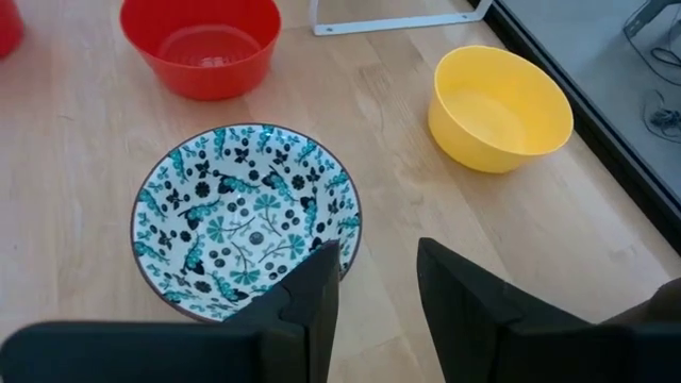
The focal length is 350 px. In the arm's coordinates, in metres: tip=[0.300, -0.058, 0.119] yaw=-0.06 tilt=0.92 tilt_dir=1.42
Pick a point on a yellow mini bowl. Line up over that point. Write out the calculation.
Yellow mini bowl: at (500, 113)
Spot straight below the gripper: (333, 329)
Offset right in the image ≈ 0.156 m
Offset up in the image ≈ 0.200 m
Image right, in the arm's axes = (cos(yaw), sin(yaw)) = (cos(-0.06), sin(-0.06)) = (0.998, -0.060)
Image up, in the arm's axes = (-sin(yaw), cos(yaw)) = (0.060, 0.998)
Move = offset right × image right + offset up × image up = 0.156 × (0.998, -0.060) + 0.200 × (0.060, 0.998) = (0.168, 0.190) m
Goal = tip + move = (0.300, -0.058) + (0.168, 0.190) = (0.468, 0.132) m
Distance to move = √(0.168² + 0.190²) = 0.254 m
Lined up before the move (within 0.02 m)? 0.254 ≥ 0.02, so no
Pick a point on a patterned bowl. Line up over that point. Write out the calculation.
Patterned bowl: at (247, 196)
Spot straight below the gripper: (333, 329)
Offset right in the image ≈ -0.063 m
Offset up in the image ≈ 0.080 m
Image right, in the arm's axes = (cos(yaw), sin(yaw)) = (cos(-0.06), sin(-0.06)) = (0.998, -0.060)
Image up, in the arm's axes = (-sin(yaw), cos(yaw)) = (0.060, 0.998)
Move = offset right × image right + offset up × image up = -0.063 × (0.998, -0.060) + 0.080 × (0.060, 0.998) = (-0.058, 0.084) m
Goal = tip + move = (0.300, -0.058) + (-0.058, 0.084) = (0.242, 0.026) m
Distance to move = √((-0.058)² + 0.084²) = 0.102 m
Lined up before the move (within 0.02 m)? 0.102 ≥ 0.02, so no
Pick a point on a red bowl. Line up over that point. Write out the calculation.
Red bowl: at (204, 40)
Spot straight below the gripper: (333, 329)
Offset right in the image ≈ -0.127 m
Offset up in the image ≈ 0.246 m
Image right, in the arm's axes = (cos(yaw), sin(yaw)) = (cos(-0.06), sin(-0.06)) = (0.998, -0.060)
Image up, in the arm's axes = (-sin(yaw), cos(yaw)) = (0.060, 0.998)
Move = offset right × image right + offset up × image up = -0.127 × (0.998, -0.060) + 0.246 × (0.060, 0.998) = (-0.112, 0.253) m
Goal = tip + move = (0.300, -0.058) + (-0.112, 0.253) = (0.188, 0.195) m
Distance to move = √((-0.112)² + 0.253²) = 0.277 m
Lined up before the move (within 0.02 m)? 0.277 ≥ 0.02, so no
